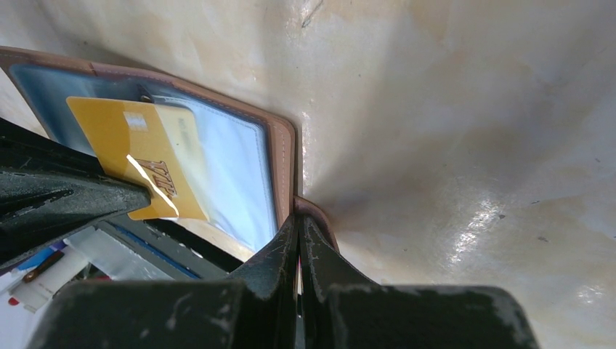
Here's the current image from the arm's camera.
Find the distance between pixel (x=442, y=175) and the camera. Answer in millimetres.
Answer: 95 mm.
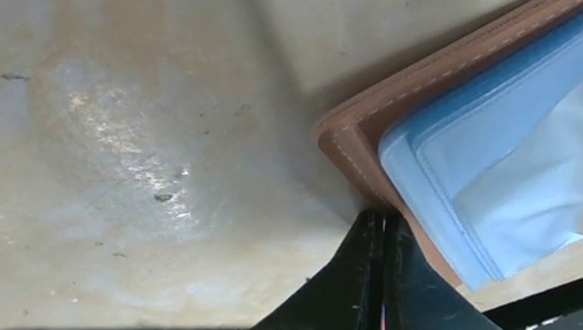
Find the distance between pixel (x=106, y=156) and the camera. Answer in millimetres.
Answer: 111 mm.
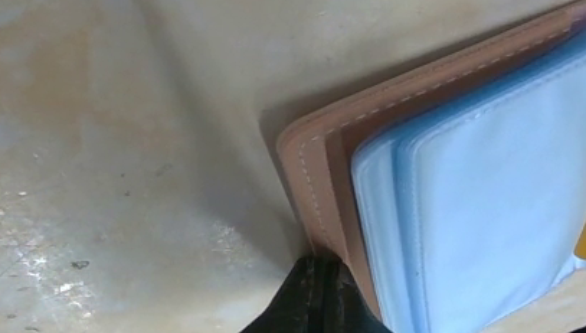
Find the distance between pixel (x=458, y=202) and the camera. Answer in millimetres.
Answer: 131 mm.
